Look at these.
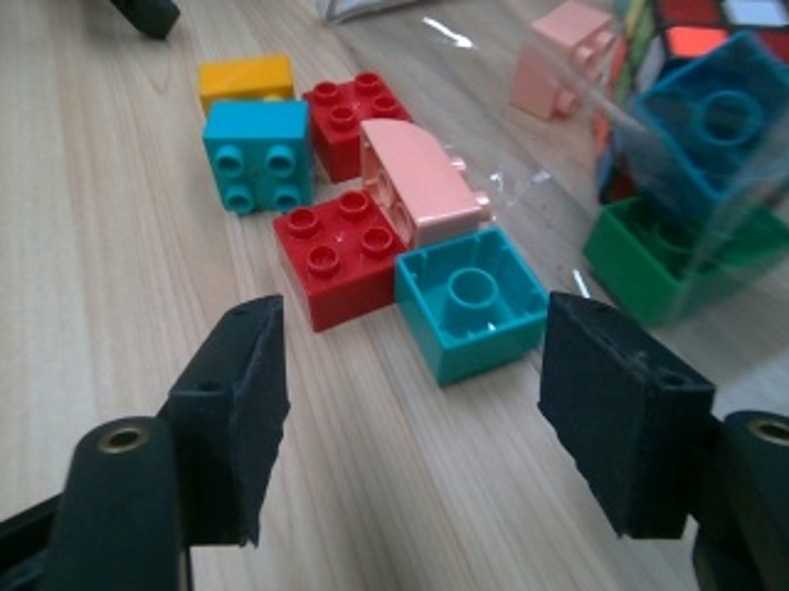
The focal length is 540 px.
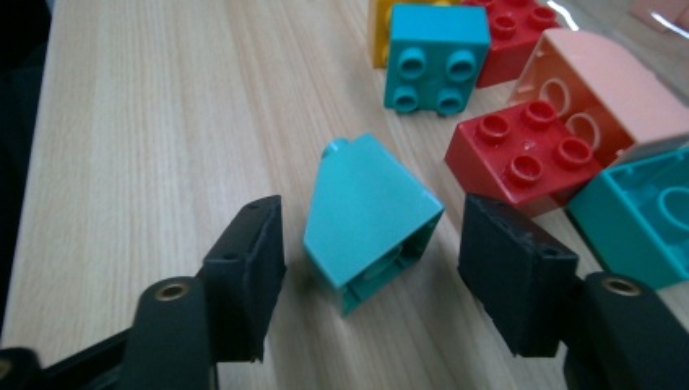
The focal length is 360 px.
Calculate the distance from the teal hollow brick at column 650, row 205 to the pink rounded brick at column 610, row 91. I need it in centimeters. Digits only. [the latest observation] 3.3
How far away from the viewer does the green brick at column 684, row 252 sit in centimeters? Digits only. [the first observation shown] 14.2
